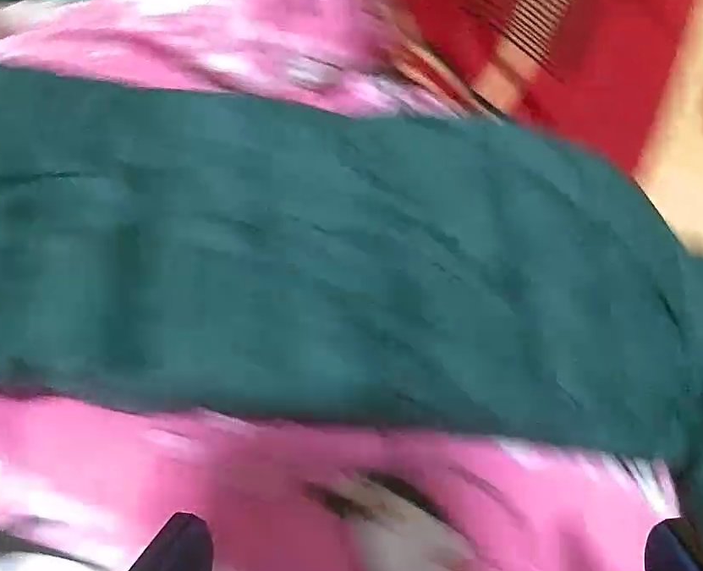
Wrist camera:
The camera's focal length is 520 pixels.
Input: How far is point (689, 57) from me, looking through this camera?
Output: 43.7 cm
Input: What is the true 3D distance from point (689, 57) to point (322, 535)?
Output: 57.1 cm
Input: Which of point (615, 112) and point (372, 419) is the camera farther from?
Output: point (615, 112)
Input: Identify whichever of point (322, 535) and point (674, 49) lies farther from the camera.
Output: point (674, 49)
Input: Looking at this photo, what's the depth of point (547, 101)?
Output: 44.4 cm
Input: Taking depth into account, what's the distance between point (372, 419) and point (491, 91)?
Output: 37.3 cm
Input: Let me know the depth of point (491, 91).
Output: 44.3 cm
